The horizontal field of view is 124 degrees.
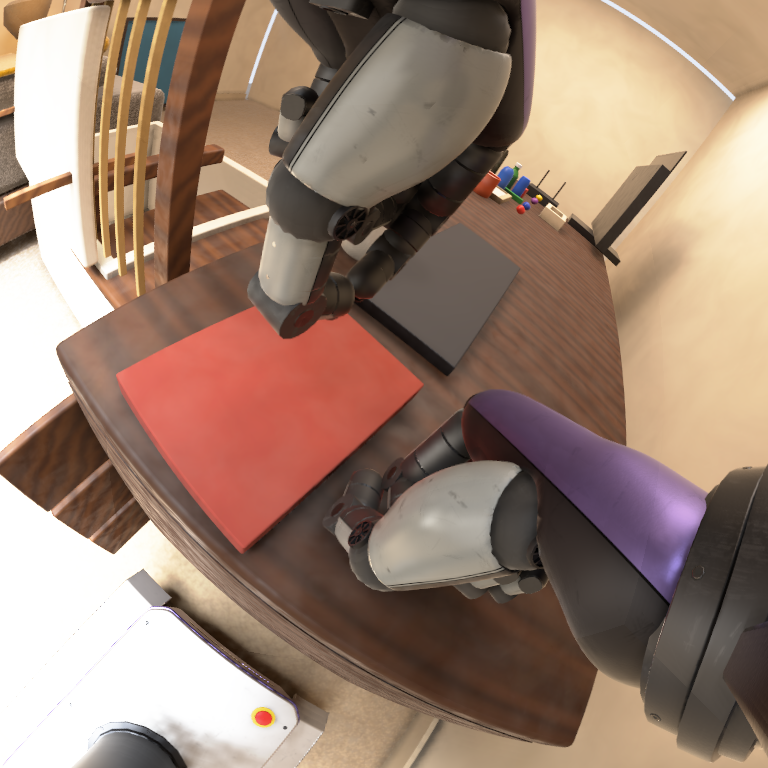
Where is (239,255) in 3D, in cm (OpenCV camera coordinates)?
(-17.1, -15.2, 37.8)

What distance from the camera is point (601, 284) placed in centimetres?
104.7

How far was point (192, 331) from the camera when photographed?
0.29 m

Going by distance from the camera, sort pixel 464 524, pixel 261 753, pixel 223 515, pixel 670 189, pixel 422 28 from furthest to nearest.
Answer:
pixel 670 189
pixel 261 753
pixel 223 515
pixel 464 524
pixel 422 28

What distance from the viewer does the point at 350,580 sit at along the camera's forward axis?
0.23 m

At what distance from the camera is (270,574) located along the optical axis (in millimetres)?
209

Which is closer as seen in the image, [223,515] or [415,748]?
[223,515]

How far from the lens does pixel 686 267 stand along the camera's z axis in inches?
46.38

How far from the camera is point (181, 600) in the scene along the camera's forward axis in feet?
2.32

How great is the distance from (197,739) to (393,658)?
601 millimetres

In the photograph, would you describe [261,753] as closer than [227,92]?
Yes

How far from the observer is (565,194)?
261.6 centimetres

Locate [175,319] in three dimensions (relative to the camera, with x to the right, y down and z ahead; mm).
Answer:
(-196, -61, 292)

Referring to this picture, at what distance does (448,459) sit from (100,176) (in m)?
0.69

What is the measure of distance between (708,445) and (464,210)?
864mm

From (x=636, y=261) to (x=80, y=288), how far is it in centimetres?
290.6

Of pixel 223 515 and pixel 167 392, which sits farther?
pixel 167 392

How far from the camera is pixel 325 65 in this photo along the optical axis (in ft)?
0.49

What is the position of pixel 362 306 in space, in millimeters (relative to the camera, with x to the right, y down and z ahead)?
(-25, -89, 403)

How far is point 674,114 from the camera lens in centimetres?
163.6

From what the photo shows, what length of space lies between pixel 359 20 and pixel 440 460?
24.3cm

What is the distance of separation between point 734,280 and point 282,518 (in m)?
1.49

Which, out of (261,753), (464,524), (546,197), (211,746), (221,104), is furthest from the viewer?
(221,104)
